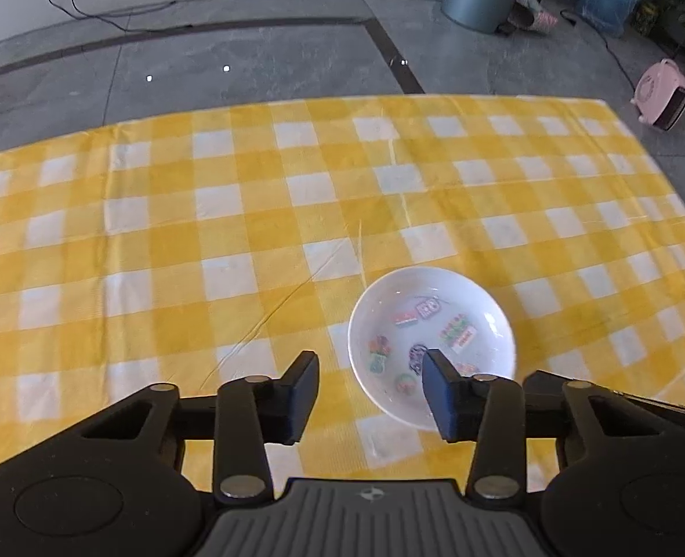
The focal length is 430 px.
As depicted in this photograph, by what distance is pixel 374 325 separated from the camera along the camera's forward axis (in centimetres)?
23.8

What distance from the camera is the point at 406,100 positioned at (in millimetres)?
352

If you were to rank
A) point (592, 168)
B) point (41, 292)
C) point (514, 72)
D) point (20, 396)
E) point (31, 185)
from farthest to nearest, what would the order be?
point (514, 72) → point (592, 168) → point (31, 185) → point (41, 292) → point (20, 396)

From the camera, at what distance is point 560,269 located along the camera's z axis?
285 millimetres

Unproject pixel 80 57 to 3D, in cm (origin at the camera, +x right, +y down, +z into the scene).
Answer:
(-74.8, -60.4, 93.5)

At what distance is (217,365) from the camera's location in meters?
0.220

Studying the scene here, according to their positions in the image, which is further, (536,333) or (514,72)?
(514,72)

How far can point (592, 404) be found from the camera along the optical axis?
83mm

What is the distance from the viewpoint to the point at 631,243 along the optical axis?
1.022 feet

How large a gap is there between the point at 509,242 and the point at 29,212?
34.3 centimetres

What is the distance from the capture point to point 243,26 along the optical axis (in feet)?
3.510

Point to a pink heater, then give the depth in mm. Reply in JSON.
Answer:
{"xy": [662, 94], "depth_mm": 1073}

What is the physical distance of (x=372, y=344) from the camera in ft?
0.769

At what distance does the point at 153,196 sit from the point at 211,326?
10.2 cm

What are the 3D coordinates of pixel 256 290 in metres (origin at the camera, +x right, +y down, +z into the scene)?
(-0.049, 0.007, 0.245)

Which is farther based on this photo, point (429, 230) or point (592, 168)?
point (592, 168)

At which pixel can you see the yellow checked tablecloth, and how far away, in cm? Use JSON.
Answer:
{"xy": [195, 242], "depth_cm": 25.4}

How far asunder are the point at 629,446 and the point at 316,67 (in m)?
1.110

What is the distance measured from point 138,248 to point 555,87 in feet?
4.495

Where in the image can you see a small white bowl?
(431, 339)
